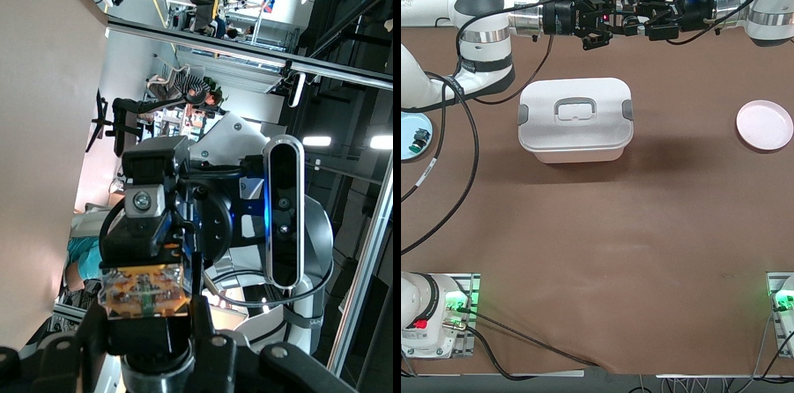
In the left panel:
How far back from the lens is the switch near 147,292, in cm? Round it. I'd say 14 cm.
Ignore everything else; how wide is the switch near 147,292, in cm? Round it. Looks like 2 cm.
